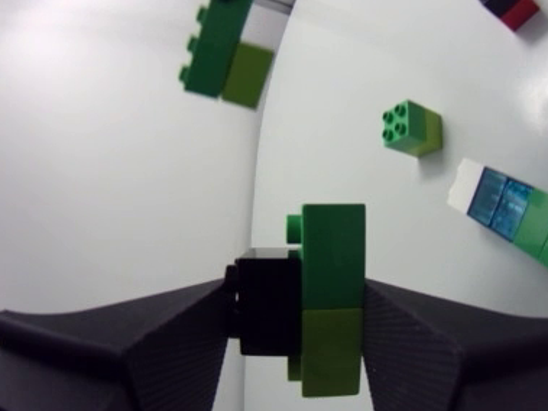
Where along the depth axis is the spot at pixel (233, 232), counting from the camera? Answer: The spot at pixel (233, 232) has a depth from the camera of 0.775 metres.
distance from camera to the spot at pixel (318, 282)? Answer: The spot at pixel (318, 282) is at a depth of 0.093 metres.
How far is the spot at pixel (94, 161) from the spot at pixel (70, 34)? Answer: From the spot at pixel (94, 161) to the spot at pixel (70, 34) it is 0.477 metres.
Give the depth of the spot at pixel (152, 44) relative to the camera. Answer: The spot at pixel (152, 44) has a depth from the camera of 0.872 metres.
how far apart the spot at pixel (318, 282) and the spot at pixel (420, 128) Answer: The estimated distance from the spot at pixel (420, 128) to the spot at pixel (318, 282) is 0.188 metres.
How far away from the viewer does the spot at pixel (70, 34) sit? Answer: The depth of the spot at pixel (70, 34) is 0.776 metres.
